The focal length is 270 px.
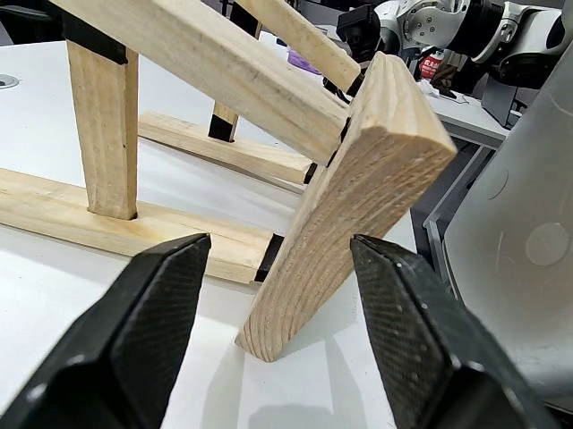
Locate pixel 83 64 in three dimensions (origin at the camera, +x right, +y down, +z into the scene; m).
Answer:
(-0.098, -0.079, 0.130)

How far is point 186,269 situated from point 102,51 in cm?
11.5

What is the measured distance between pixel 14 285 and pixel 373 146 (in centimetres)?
20.3

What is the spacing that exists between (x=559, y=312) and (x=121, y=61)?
0.23 meters

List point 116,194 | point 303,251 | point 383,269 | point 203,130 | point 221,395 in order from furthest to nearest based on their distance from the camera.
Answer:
1. point 203,130
2. point 116,194
3. point 221,395
4. point 303,251
5. point 383,269

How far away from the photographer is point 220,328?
0.534 ft

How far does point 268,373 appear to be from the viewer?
0.15m

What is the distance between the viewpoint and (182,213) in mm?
197

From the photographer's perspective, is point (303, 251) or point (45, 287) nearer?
point (303, 251)

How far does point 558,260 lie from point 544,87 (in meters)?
0.12

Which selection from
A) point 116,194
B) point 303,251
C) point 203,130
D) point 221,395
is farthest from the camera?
point 203,130

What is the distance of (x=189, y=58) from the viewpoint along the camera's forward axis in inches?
3.75

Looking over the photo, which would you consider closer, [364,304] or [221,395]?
[364,304]

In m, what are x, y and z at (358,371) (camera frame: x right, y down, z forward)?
(0.043, 0.086, 0.163)

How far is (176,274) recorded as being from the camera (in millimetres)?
76

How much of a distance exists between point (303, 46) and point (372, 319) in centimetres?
25.6

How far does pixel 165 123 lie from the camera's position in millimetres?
314

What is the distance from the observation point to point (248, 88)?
0.10 m

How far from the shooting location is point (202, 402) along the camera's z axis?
13.3cm

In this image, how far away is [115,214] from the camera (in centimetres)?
18.1

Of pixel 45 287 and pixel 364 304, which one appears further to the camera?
pixel 45 287

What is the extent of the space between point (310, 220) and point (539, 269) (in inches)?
4.61

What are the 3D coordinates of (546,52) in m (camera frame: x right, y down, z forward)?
(0.275, -0.186, 0.279)
